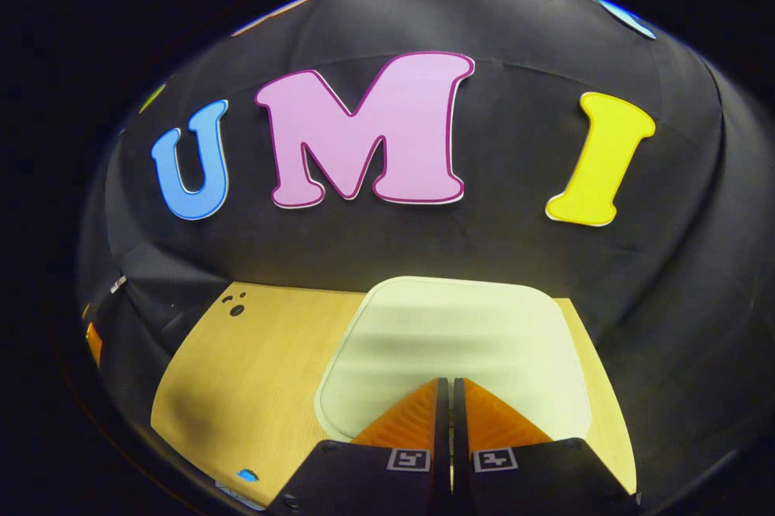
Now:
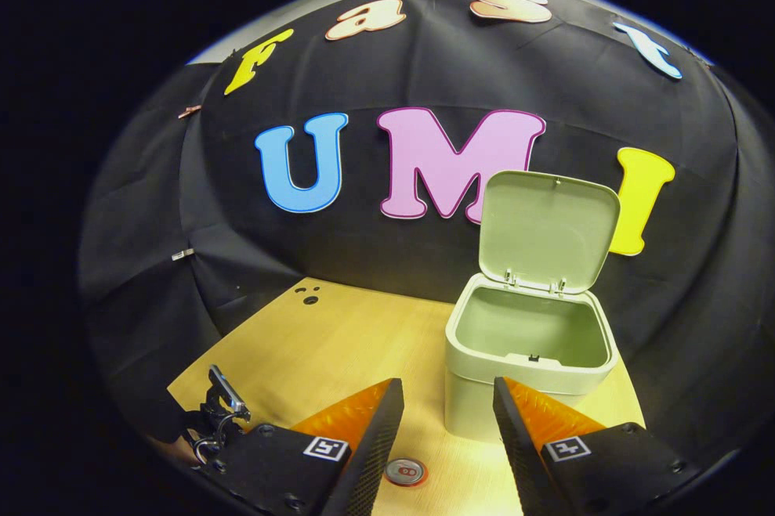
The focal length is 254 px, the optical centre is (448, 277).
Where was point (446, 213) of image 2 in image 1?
[348, 193]
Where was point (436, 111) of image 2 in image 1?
[324, 70]
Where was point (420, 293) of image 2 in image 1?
[349, 286]
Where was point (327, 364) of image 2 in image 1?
[262, 390]
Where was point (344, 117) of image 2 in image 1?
[223, 104]
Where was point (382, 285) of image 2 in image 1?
[306, 283]
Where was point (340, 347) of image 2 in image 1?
[270, 367]
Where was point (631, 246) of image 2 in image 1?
[600, 214]
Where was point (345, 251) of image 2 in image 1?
[256, 252]
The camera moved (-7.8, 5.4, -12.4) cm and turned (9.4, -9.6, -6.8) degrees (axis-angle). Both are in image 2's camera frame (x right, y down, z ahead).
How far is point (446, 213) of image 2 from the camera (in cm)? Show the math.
In image 1: (348, 193)
Lens distortion: too large to triangulate
Depth by eye ≈ 54.5 cm
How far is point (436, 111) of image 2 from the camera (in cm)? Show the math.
In image 1: (324, 70)
Lens distortion: too large to triangulate
Depth by eye ≈ 41.0 cm
